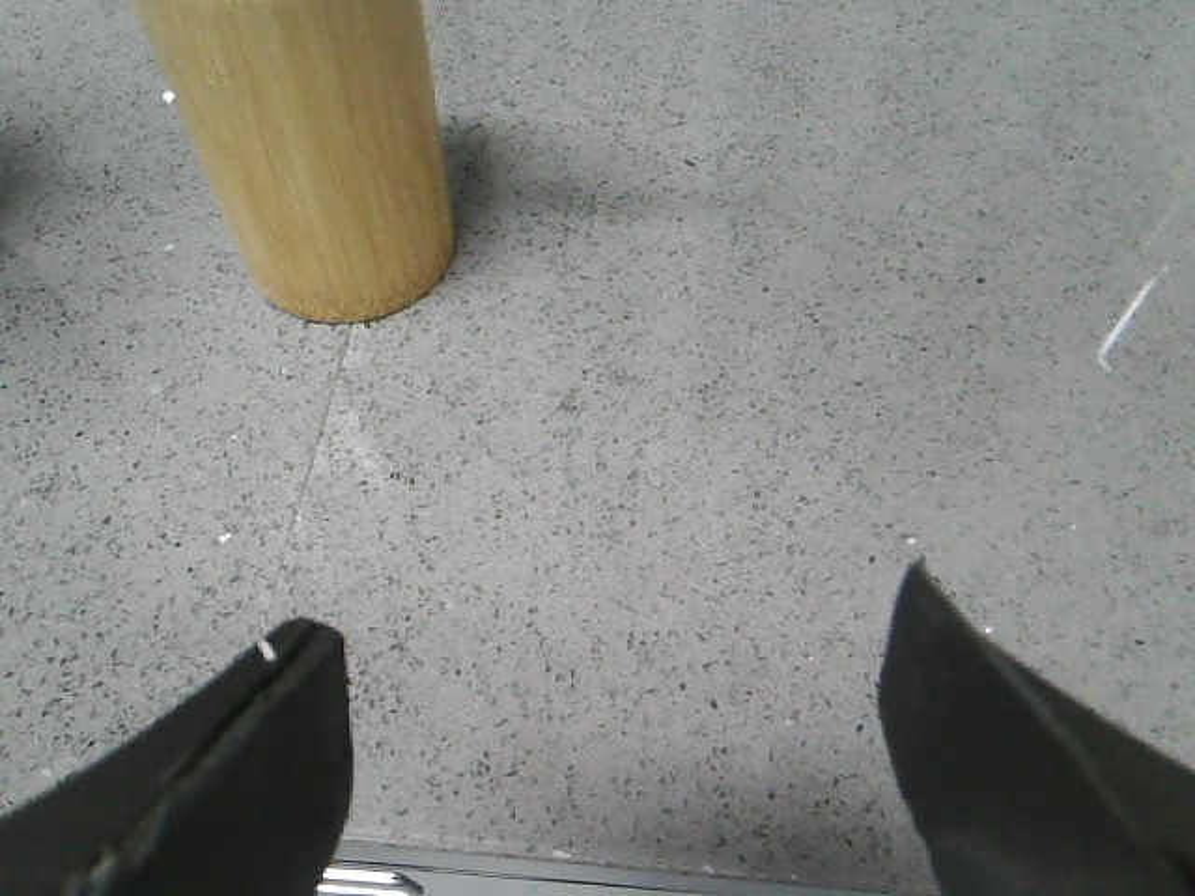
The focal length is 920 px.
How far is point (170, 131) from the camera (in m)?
0.402
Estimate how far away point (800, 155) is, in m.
0.397
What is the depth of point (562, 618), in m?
0.283
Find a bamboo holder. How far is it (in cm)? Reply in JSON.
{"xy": [305, 94], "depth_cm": 26.1}
